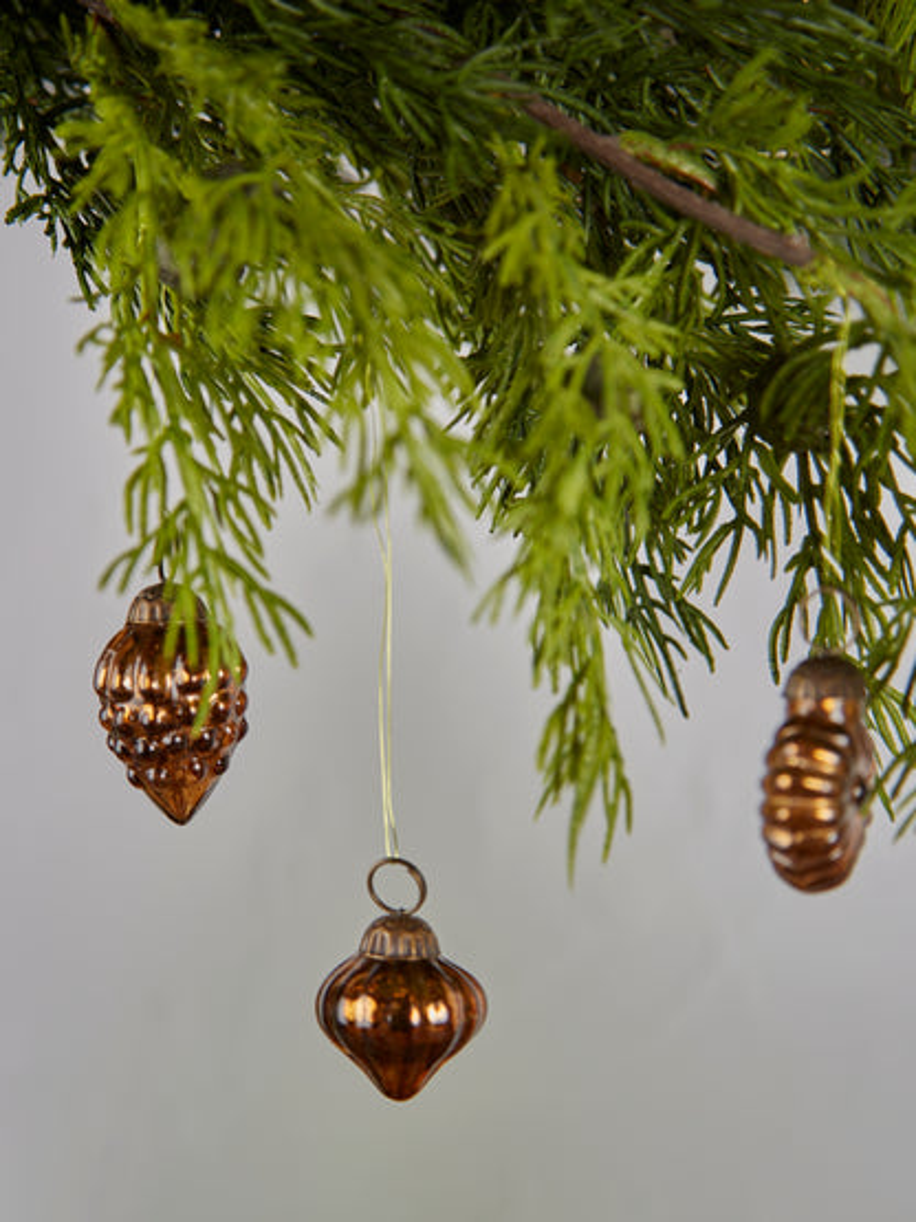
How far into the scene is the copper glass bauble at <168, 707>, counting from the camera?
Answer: 38.3 cm.
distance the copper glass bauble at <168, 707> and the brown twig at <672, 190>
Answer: Roughly 11.6 cm in a straight line.
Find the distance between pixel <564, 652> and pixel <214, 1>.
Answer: Roughly 11.6 cm in a straight line.
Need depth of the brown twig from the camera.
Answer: 33.7 cm, roughly.
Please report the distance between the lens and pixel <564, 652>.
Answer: 33.5 cm, roughly.
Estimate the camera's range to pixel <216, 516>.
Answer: I'd say 33.9 cm.
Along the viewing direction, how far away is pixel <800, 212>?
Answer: The depth is 33.8 cm.
